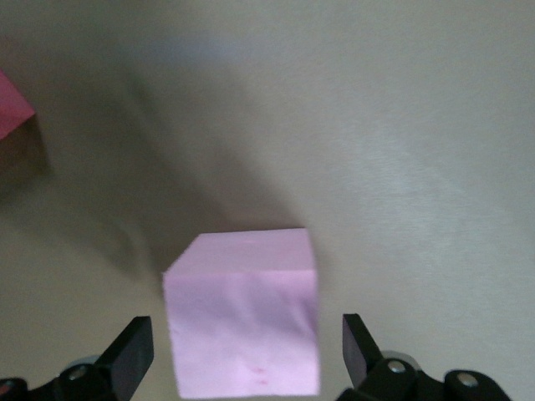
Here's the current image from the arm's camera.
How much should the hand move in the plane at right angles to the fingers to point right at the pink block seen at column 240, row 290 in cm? 0.1 centimetres to the left and 2.9 centimetres up
